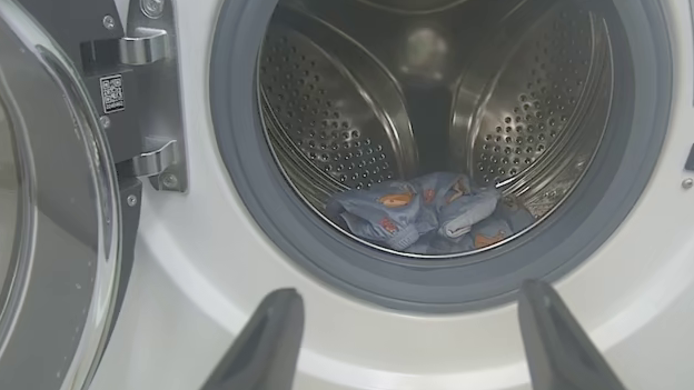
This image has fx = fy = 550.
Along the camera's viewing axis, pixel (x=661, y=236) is forty centimetres out.
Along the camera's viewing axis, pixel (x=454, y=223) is fifty-four centimetres out.
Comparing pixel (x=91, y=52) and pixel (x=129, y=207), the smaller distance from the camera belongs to pixel (x=91, y=52).
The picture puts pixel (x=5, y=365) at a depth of twenty-nine centimetres.
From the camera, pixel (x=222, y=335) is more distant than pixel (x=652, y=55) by eleven centimetres.
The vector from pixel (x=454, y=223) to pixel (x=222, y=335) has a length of twenty-four centimetres.
